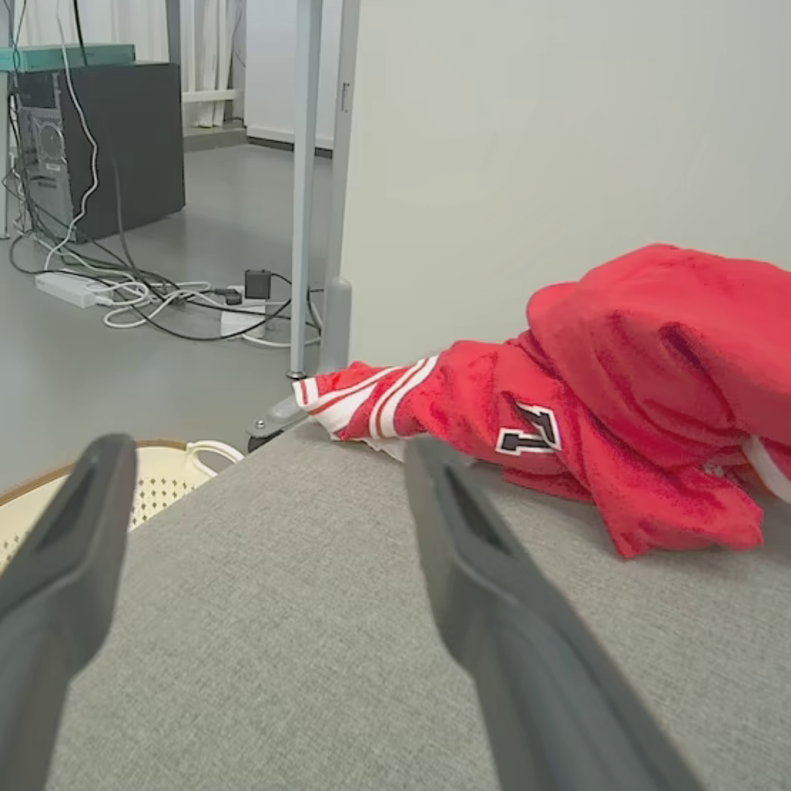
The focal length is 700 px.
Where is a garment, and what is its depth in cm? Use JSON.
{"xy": [664, 386], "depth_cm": 28.8}
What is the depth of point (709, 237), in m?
0.706
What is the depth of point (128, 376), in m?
1.295
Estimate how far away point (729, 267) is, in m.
0.321
